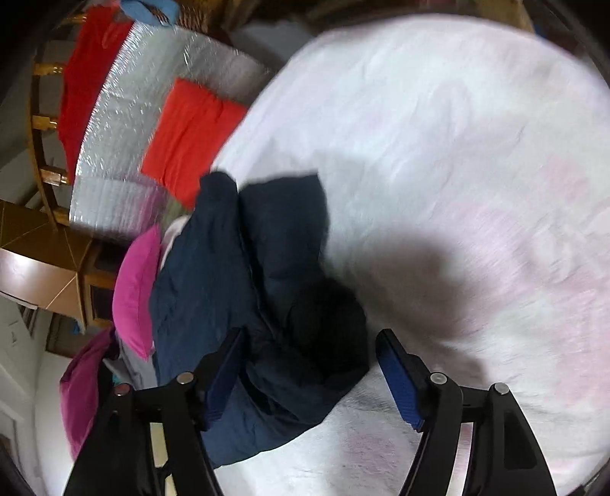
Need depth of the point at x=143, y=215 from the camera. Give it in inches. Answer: 33.5 in or so.
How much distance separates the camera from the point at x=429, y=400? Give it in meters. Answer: I'd estimate 0.062 m.
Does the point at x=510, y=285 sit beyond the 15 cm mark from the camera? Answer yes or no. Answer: no
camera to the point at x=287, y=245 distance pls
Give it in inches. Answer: Around 5.4 in.
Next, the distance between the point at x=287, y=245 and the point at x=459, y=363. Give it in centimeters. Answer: About 11.3 cm apart.
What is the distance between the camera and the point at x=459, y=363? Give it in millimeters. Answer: It's 88 mm away.
